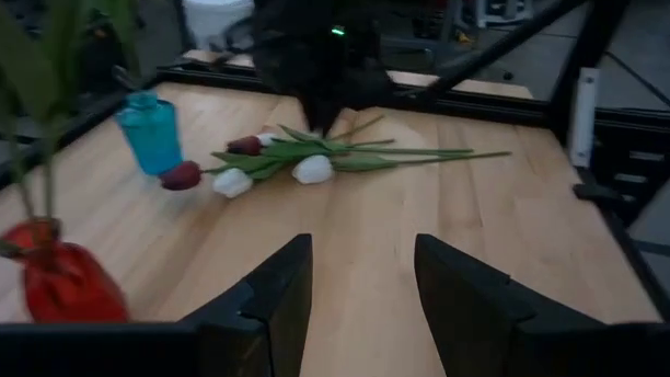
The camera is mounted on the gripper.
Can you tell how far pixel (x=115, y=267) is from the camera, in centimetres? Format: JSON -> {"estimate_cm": 35.0}
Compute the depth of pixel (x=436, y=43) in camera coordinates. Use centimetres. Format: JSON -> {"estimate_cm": 263.8}
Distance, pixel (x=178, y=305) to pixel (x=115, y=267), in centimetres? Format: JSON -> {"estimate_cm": 8.6}
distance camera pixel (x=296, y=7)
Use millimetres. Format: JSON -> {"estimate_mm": 294}
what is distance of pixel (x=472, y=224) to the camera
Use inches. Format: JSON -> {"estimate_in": 16.5}
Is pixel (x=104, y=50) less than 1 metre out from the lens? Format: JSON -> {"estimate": false}
